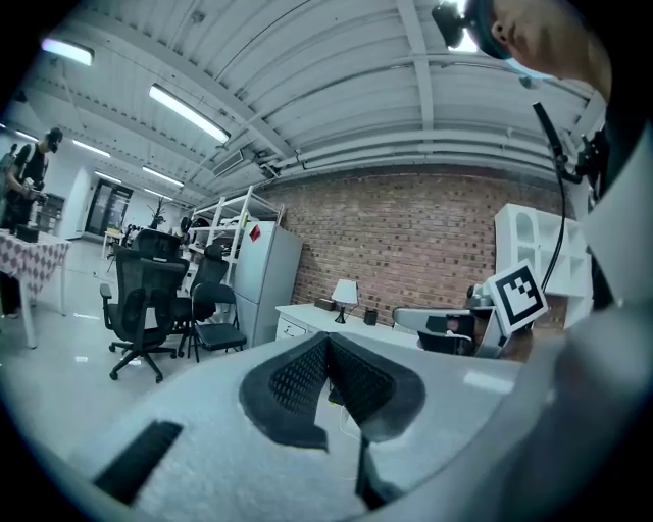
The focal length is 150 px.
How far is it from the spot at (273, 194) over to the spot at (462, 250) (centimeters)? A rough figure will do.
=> 283 centimeters
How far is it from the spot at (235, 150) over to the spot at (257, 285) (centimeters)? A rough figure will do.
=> 256 centimeters
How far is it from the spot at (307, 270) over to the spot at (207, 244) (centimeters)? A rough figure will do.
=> 177 centimeters
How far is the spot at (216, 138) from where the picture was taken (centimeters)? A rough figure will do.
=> 142 centimeters
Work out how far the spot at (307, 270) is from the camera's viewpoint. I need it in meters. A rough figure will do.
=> 1.92 meters
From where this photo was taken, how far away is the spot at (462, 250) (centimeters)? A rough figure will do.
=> 117 centimeters
